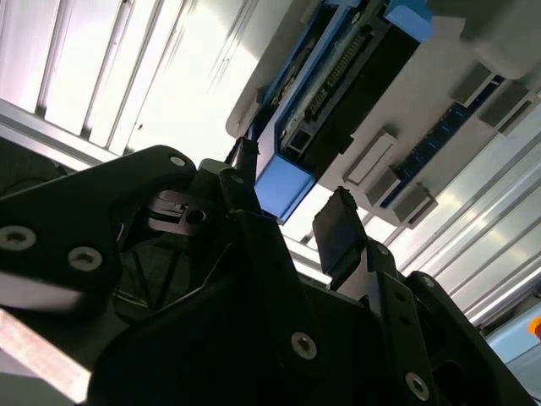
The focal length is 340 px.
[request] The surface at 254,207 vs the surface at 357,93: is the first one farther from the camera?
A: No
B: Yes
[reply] A
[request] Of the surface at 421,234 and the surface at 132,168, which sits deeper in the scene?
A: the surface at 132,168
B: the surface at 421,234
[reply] B
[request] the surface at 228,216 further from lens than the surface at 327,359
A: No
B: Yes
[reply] B
